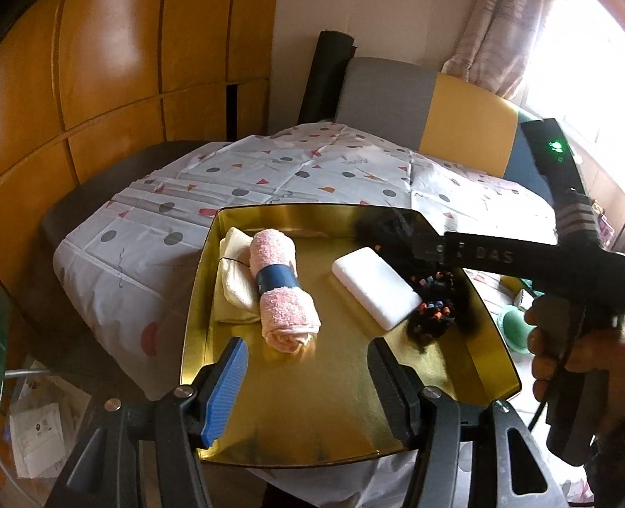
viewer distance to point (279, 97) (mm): 1305
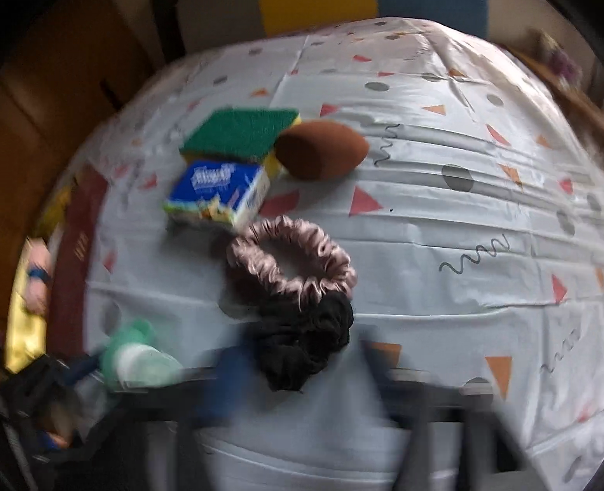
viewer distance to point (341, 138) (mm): 155
